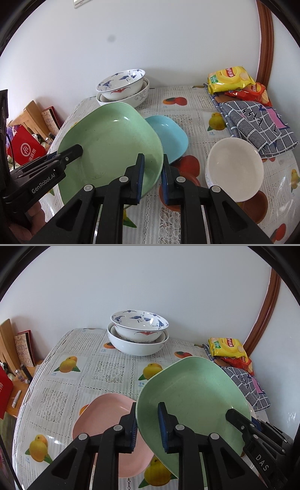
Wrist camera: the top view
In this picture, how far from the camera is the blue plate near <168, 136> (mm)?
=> 277
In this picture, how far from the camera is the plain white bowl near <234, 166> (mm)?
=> 192
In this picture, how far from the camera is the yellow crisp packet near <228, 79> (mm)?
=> 313
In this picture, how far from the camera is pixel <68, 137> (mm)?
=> 153
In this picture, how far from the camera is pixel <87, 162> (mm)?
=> 147
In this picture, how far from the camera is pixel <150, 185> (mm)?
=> 106
